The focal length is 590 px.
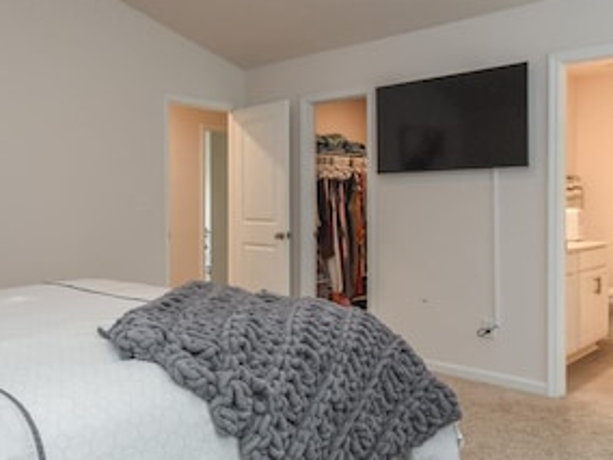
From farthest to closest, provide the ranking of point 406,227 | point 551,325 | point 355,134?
point 355,134
point 406,227
point 551,325

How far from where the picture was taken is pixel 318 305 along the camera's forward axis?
1.64 m

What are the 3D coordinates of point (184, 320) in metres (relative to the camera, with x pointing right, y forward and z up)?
(-0.31, 1.47, -0.22)

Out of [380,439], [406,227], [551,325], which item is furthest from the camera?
[406,227]

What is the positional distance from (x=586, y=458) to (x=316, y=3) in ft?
9.40

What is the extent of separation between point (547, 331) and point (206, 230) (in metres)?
3.42

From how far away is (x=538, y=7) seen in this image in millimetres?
3403

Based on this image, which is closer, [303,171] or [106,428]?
[106,428]

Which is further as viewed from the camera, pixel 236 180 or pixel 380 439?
pixel 236 180

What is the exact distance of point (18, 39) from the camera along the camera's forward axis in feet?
11.5

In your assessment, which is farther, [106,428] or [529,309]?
[529,309]

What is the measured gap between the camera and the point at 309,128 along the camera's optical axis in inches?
178

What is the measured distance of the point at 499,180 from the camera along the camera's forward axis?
11.8 ft

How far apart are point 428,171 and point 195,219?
268 cm

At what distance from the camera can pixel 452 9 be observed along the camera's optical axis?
3.60m

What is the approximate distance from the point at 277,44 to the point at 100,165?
5.17ft

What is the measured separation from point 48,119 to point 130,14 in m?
1.01

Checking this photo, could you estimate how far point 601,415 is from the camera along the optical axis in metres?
3.15

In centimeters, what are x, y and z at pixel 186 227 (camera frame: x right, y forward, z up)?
(-118, 568, 3)

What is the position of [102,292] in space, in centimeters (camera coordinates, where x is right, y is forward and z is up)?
(-82, 232, -24)

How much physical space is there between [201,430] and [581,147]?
5062 mm

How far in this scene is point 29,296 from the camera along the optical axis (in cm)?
224

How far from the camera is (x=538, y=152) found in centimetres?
343
